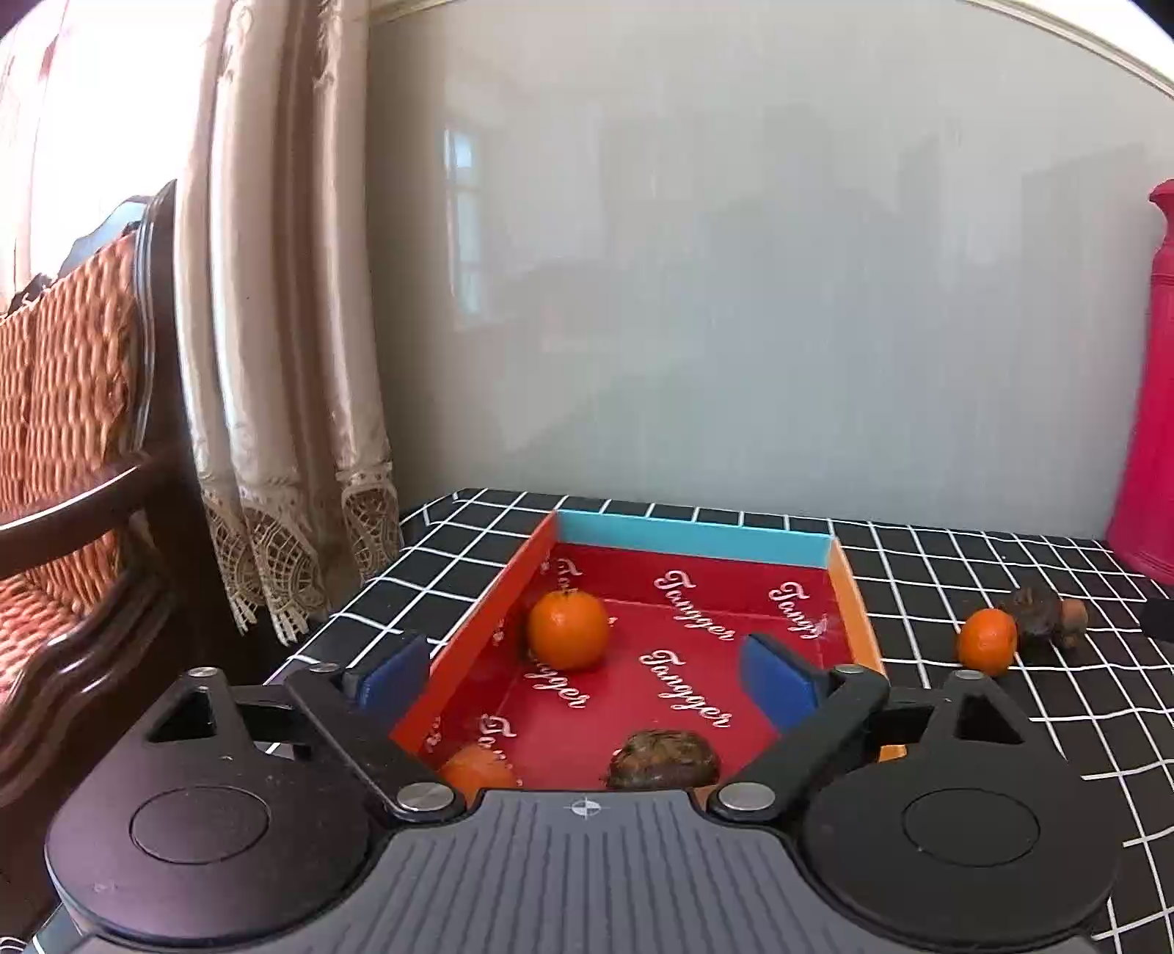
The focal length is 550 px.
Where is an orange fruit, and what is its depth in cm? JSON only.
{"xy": [569, 627], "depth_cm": 26.1}
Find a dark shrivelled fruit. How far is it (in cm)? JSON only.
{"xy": [654, 759], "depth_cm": 17.9}
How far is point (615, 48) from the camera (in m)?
0.367
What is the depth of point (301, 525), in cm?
47.2
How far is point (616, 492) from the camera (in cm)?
52.6
